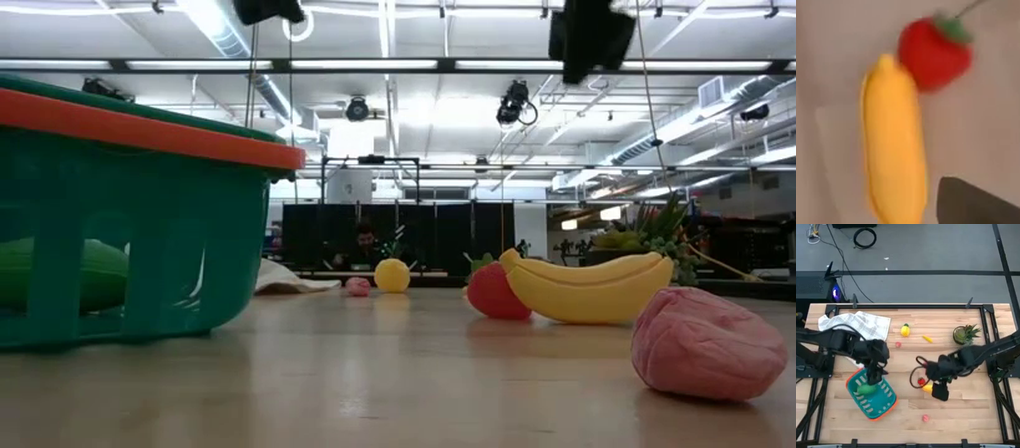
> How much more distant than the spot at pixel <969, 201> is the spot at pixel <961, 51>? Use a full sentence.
The spot at pixel <961, 51> is more remote from the camera than the spot at pixel <969, 201> by 149 millimeters.
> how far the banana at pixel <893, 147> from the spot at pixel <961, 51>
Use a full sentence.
In the real scene, the banana at pixel <893, 147> and the spot at pixel <961, 51> are separated by 61 millimeters, point to point.
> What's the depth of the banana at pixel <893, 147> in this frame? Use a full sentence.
In this image, the depth of the banana at pixel <893, 147> is roughly 241 millimeters.
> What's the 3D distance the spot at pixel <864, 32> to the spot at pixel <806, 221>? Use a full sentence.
Measured point to point, the spot at pixel <864, 32> and the spot at pixel <806, 221> are 124 millimeters apart.
